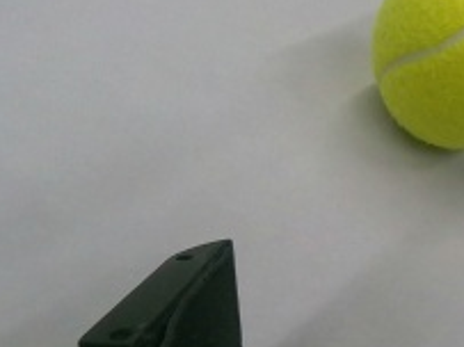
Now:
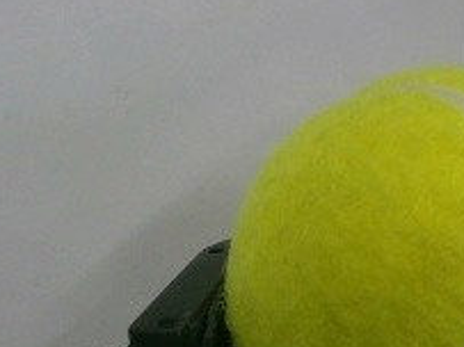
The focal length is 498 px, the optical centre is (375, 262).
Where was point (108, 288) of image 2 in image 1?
[286, 57]
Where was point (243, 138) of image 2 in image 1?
[356, 14]
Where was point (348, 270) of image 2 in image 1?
out of view
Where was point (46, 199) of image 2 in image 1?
[255, 14]
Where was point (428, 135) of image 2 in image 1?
out of view
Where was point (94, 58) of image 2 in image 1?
out of view
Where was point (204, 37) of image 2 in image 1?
out of view
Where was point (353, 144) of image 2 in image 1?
out of view
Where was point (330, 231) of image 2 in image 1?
out of view
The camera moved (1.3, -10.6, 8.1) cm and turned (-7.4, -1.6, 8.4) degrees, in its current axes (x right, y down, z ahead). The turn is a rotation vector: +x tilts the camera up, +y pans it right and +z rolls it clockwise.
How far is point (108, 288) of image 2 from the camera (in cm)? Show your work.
Same point in image 1: (286, 57)
Lens distortion: small
Corrected for the turn = (286, 57) rotated by (7.4, 1.6, -8.4) degrees = (260, -6)
Disparity in y = -6 - 288 = -294 px
Pixels from centre = -6 - 262 = -268 px
Depth = (focal length * move down - pixels from centre * move ahead) / disparity = (498 * (-10.6) - (-268) * 8.1) / (-294) = (-5278.8 - (-2170.8)) / (-294) = -3108 / (-294) = 10.6 cm
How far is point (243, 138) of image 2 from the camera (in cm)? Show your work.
Same point in image 1: (356, 14)
Lens distortion: small
Corrected for the turn = (356, 14) rotated by (7.4, 1.6, -8.4) degrees = (325, -67)
Disparity in y = -67 - 138 = -205 px
Pixels from centre = -67 - 262 = -329 px
Depth = (focal length * move down - pixels from centre * move ahead) / disparity = (498 * (-10.6) - (-329) * 8.1) / (-205) = (-5278.8 - (-2664.9)) / (-205) = -2613.9 / (-205) = 12.8 cm
